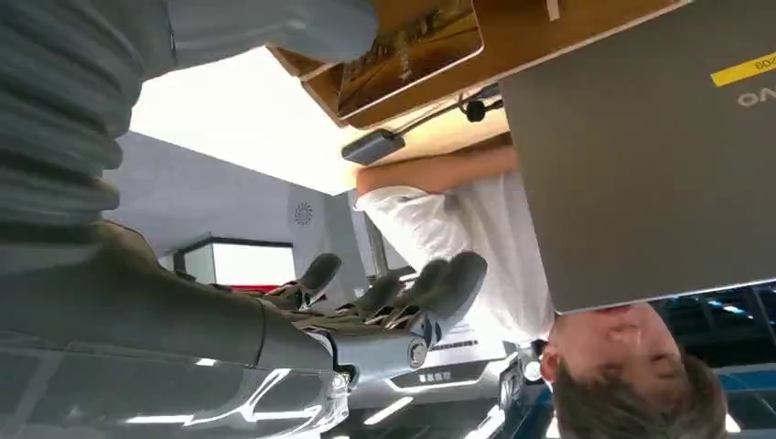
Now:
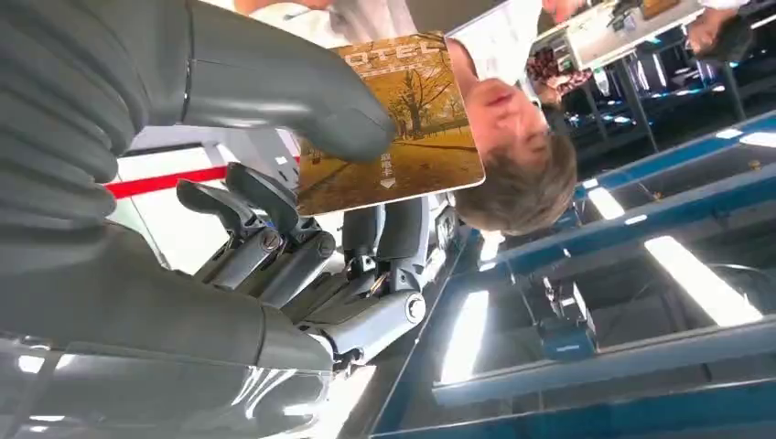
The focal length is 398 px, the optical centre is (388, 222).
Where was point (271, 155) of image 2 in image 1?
[349, 283]
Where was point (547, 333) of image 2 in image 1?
out of view
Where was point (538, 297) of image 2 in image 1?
out of view
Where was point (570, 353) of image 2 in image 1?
out of view
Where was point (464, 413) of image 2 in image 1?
out of view
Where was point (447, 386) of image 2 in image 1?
out of view
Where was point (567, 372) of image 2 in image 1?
out of view
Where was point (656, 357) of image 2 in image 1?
out of view
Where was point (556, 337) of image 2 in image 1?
out of view
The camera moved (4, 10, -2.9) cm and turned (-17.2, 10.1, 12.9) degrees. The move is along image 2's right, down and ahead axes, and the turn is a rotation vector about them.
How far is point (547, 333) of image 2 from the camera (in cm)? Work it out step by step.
In image 1: out of view, so can't triangulate
Depth ~ 229.8 cm
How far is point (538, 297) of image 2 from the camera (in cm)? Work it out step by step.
In image 1: out of view, so can't triangulate
Depth ~ 238.4 cm
